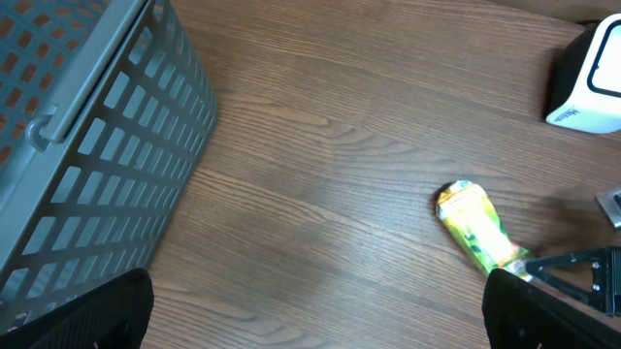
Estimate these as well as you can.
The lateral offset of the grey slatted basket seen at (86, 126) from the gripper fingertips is six inches left.
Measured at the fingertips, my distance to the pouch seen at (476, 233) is fourteen inches.
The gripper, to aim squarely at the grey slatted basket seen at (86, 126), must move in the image up.
